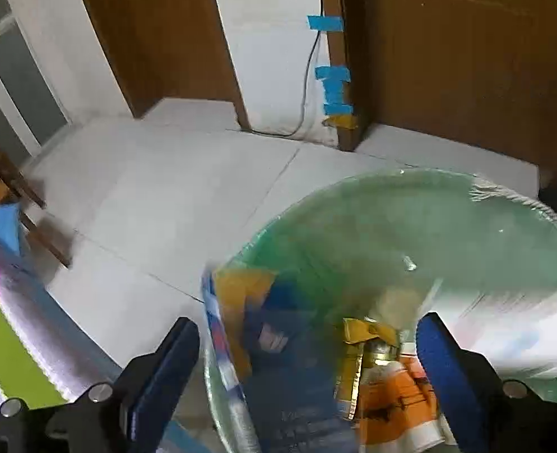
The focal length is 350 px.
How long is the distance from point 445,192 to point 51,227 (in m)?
1.814

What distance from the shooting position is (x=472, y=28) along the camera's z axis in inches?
35.99

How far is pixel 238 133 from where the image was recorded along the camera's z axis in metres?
1.617

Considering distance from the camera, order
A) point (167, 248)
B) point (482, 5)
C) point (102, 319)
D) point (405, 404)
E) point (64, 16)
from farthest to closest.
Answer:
point (64, 16), point (167, 248), point (102, 319), point (482, 5), point (405, 404)

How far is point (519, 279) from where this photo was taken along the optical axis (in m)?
0.217

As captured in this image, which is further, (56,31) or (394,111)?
(56,31)

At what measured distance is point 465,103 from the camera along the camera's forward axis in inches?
45.49

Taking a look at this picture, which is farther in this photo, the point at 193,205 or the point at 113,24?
the point at 113,24

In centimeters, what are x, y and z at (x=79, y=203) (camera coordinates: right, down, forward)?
(-102.6, -12.4, 155.8)

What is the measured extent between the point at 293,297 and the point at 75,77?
2554 millimetres

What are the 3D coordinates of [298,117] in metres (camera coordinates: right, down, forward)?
(0.080, -0.456, 1.389)

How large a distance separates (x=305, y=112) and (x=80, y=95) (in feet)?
5.959

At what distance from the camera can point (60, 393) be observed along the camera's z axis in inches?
6.36

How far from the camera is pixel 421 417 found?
23.0 centimetres

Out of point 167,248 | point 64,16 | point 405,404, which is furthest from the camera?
point 64,16

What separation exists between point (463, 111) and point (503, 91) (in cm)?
20.3

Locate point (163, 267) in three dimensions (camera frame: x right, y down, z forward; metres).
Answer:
(-0.420, 0.146, 1.198)

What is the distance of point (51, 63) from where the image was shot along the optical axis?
70.71 inches

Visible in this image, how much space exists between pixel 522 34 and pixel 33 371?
1.395 metres

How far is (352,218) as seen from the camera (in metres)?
0.261

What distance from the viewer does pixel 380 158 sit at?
1325 mm

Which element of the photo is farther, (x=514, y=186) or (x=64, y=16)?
(x=64, y=16)

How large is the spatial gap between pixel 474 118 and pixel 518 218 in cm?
123.1
